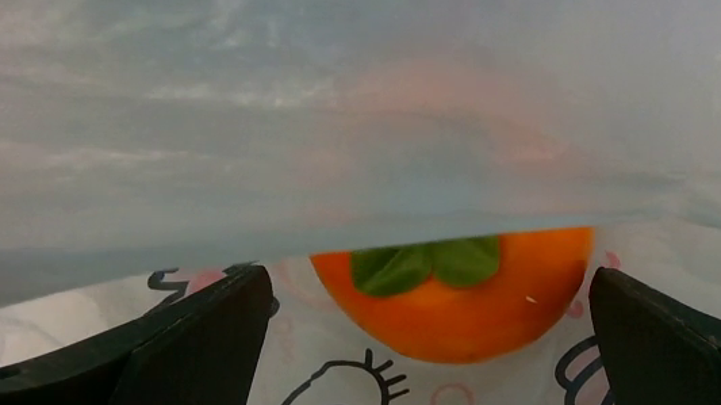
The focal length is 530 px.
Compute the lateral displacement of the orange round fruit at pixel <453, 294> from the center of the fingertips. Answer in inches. About 0.3in to the right, I think.
